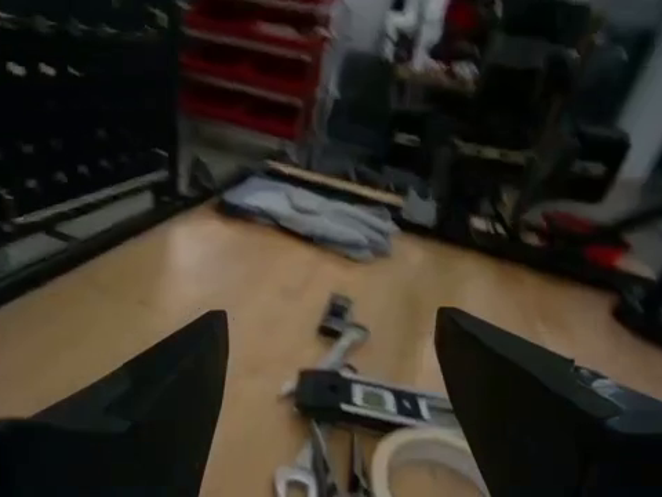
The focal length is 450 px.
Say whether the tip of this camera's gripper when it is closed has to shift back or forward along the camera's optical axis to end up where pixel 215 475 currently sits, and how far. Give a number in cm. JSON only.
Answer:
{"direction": "forward", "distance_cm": 15.7}

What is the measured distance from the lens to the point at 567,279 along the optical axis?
712mm

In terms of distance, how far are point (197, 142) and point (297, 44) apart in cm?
112.0

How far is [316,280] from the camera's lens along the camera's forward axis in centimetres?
52.3

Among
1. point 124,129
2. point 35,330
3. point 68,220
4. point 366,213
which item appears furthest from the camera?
point 366,213

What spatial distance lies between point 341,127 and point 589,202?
11.267 feet

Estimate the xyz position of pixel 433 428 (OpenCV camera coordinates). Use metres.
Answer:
(0.074, 0.131, 0.329)

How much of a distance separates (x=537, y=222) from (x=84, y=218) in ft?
2.218

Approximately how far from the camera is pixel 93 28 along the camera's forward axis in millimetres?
413

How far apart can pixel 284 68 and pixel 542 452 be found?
12.197ft

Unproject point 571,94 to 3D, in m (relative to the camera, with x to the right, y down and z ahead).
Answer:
(0.190, -0.122, 0.372)

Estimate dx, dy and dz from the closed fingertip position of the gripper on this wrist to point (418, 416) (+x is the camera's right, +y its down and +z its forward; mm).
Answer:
(64, 105, 228)

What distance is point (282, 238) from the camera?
612 mm

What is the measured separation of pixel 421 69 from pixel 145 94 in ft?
7.380

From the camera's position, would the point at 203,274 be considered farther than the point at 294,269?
No

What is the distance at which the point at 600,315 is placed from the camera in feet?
2.031

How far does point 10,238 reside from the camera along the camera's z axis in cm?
36.7

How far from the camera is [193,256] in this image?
19.94 inches

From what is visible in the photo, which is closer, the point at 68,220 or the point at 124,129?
the point at 68,220

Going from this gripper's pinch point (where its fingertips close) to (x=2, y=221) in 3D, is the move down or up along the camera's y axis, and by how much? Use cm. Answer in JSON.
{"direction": "up", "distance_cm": 4.3}

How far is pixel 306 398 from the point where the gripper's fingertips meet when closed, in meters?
0.233

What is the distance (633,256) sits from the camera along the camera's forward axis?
72.9cm

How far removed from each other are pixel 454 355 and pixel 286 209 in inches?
22.11

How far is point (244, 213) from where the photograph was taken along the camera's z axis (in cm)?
63.6

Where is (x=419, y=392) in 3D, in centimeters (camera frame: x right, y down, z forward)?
(7.0, 11.5, 36.3)

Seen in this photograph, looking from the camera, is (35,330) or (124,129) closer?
(35,330)

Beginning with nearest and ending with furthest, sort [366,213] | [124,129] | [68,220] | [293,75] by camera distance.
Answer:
[68,220] → [124,129] → [366,213] → [293,75]
